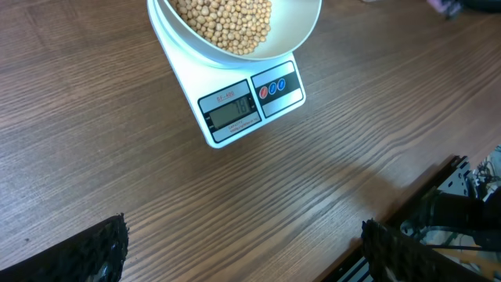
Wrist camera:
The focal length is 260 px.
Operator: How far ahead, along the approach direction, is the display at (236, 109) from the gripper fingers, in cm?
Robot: Approx. 21.6 centimeters.
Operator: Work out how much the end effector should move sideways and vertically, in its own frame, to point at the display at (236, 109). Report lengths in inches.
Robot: Move the gripper 0.7 inches to the left and 1.0 inches down.
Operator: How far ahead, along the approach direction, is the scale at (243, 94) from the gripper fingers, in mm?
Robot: 226 millimeters along the approach axis.
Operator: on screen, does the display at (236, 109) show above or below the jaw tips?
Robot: In the image, the display at (236, 109) is above the jaw tips.
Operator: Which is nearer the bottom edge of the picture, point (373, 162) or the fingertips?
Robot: The fingertips are nearer the bottom of the picture than point (373, 162).
